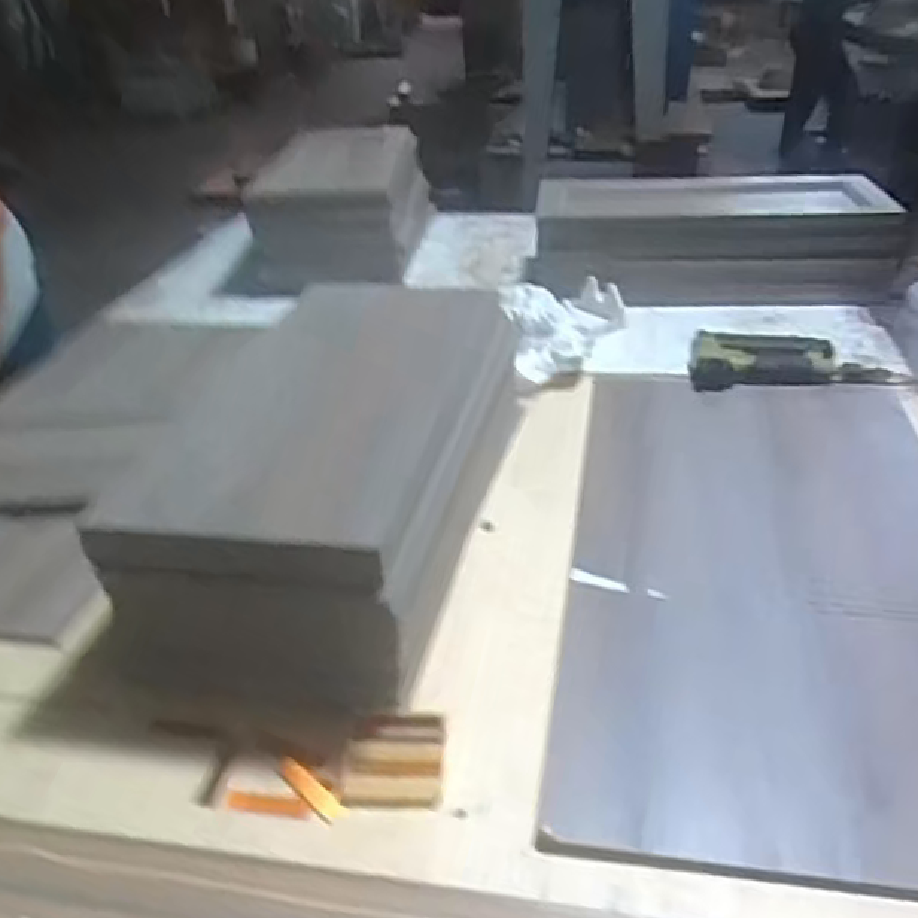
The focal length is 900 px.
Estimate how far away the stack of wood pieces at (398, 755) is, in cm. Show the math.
Edge pixels: (341, 761), (444, 760)
Real size: about 7.3 cm
Size in the image = sqrt((444 - 341)^2 + (761 - 760)^2) = 103 px
Depth = focal length * real size / size in the image = 900 * 7.3 / 103 = 63.8 cm
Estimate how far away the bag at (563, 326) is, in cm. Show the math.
Edge pixels: (502, 306), (625, 306)
Real size: about 17.4 cm
Size in the image = 625 - 502 = 123 px
Depth = focal length * real size / size in the image = 900 * 17.4 / 123 = 127.3 cm
